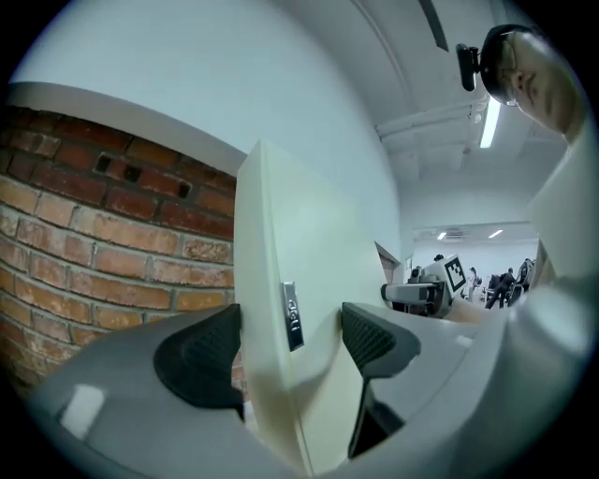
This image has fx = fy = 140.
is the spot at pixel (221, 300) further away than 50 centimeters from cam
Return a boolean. False
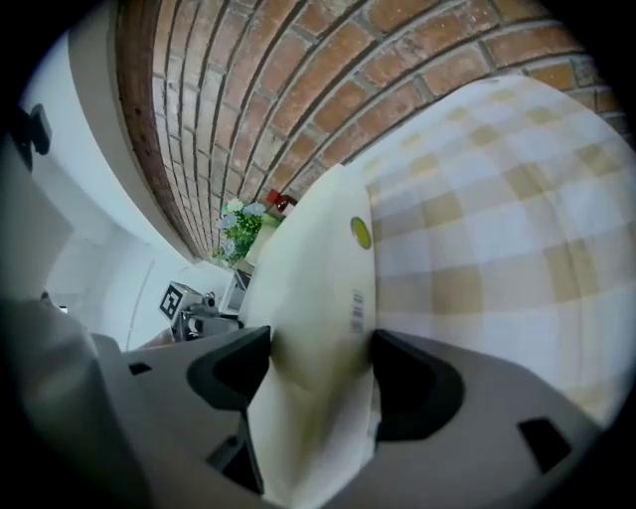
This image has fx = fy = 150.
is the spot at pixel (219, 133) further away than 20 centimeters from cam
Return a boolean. True
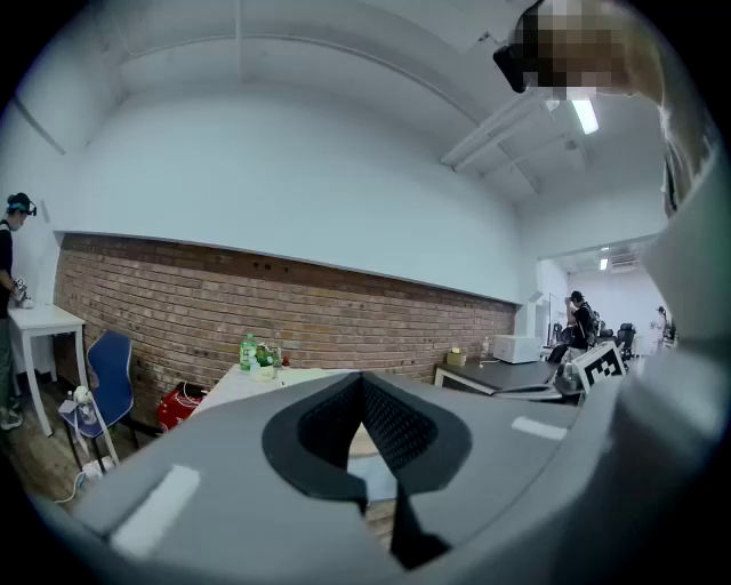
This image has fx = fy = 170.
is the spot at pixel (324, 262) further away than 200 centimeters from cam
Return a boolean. False
